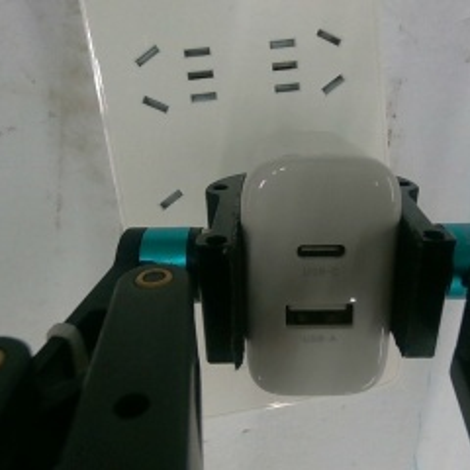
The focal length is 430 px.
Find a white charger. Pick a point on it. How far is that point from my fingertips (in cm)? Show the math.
Where the fingertips would meet: pixel (307, 259), depth ~ 11.2 cm
White charger: pixel (322, 198), depth ~ 8.7 cm
Forward = object depth - fingertip depth = 8.7 - 11.2 = -2.5 cm
Right of the fingertips ~ 0.1 cm
Down from the fingertips ~ -1.4 cm
Straight-line distance = sqrt(forward**2 + right**2 + down**2) = sqrt((-2.5)**2 + 0.1**2 + (-1.4)**2) = 2.9 cm
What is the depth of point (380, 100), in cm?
13.3
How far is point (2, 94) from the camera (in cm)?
14.6
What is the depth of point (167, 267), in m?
0.077
